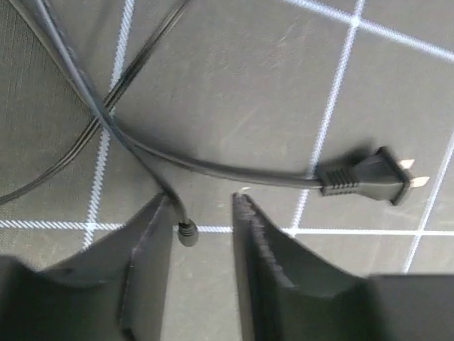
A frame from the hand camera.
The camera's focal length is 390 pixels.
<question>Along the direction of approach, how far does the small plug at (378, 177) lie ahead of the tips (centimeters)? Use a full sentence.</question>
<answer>Ignoring sideways offset, the small plug at (378, 177) is ahead of the fingertips along the tool axis by 3.8cm.</answer>
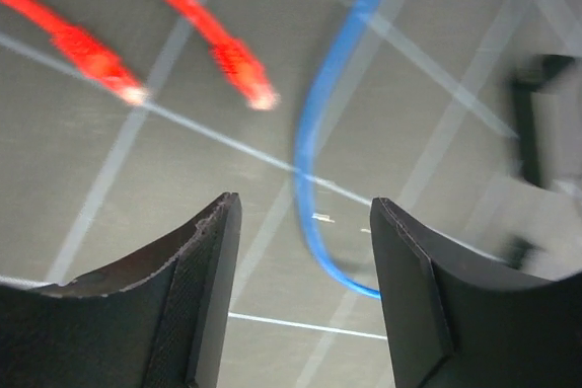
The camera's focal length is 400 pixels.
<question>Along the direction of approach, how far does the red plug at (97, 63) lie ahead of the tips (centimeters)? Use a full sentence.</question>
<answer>Ignoring sideways offset, the red plug at (97, 63) is ahead of the fingertips along the tool axis by 6.1cm.</answer>
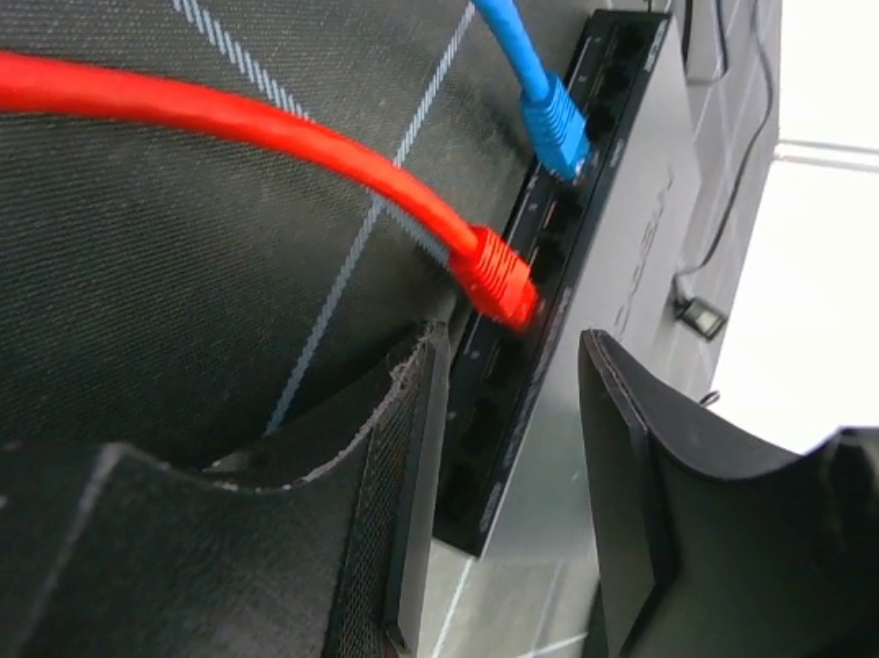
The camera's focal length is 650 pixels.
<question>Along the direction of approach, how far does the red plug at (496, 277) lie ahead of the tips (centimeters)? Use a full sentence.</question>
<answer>Ignoring sideways offset, the red plug at (496, 277) is ahead of the fingertips along the tool axis by 0.9cm.</answer>
